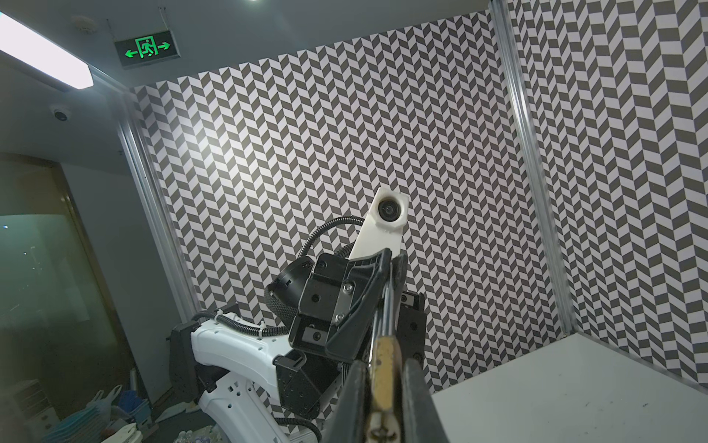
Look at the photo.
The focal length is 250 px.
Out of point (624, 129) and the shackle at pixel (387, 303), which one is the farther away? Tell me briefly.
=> The farther one is point (624, 129).
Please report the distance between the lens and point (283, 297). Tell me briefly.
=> About 267 millimeters.
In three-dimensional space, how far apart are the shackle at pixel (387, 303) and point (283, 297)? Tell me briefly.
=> They're about 183 millimeters apart.
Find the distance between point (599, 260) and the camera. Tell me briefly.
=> Point (599, 260) sits about 636 millimeters away.
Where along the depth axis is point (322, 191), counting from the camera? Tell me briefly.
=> Somewhere near 658 millimeters.
